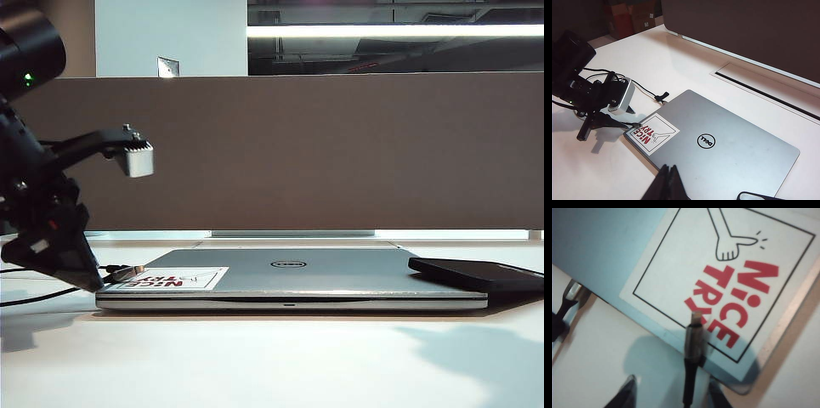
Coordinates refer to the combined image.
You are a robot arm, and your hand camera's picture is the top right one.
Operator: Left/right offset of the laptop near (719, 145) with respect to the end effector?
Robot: right by 7.1 centimeters
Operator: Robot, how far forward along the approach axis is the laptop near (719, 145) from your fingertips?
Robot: 24.0 centimeters
